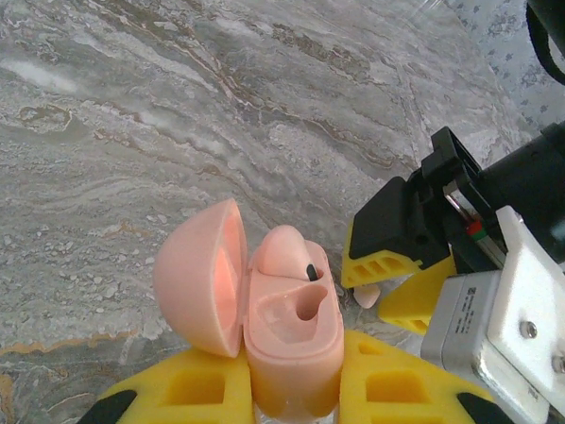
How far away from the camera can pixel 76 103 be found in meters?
0.20

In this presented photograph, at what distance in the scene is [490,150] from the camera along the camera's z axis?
465mm

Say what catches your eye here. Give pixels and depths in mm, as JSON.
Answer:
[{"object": "lid", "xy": [205, 276], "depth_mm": 67}, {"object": "pink case", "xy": [290, 342], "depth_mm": 72}]

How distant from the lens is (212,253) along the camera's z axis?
2.84 inches

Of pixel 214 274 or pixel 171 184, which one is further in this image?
pixel 171 184

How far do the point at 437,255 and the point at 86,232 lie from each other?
0.538 ft

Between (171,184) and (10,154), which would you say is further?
(171,184)

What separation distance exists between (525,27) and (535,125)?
0.566 feet

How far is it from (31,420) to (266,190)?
161 mm

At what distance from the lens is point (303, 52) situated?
0.33m

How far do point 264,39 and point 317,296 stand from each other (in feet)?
0.92

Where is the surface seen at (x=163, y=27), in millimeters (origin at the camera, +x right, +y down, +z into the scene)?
(-81, -126, 255)

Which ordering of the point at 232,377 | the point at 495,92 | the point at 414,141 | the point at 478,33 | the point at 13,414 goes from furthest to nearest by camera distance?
1. the point at 478,33
2. the point at 495,92
3. the point at 414,141
4. the point at 13,414
5. the point at 232,377

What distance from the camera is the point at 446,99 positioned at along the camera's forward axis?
46.0 centimetres

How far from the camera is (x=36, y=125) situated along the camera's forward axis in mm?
181

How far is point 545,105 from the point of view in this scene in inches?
25.30

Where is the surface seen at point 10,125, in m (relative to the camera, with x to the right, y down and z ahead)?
(-0.127, -0.041, 0.175)

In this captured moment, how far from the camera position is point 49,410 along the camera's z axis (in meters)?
0.14
